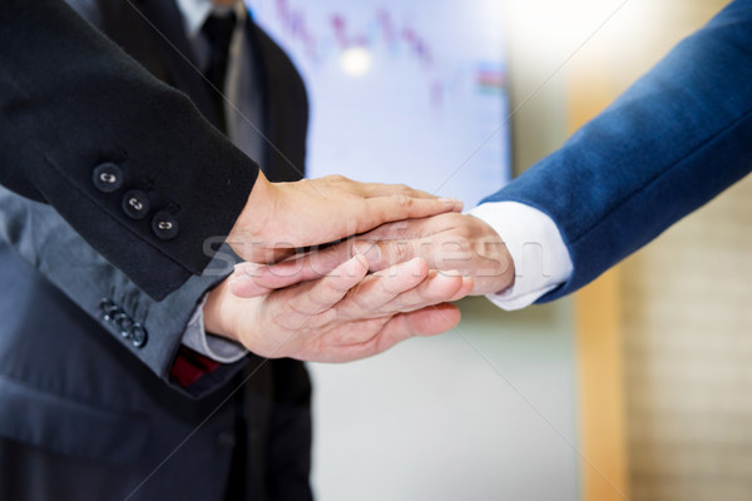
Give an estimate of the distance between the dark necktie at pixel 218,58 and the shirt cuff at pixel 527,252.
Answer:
34.7 centimeters.
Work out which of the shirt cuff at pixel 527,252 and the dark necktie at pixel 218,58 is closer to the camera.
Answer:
The shirt cuff.
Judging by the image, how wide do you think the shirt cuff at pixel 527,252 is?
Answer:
7.3 centimeters.
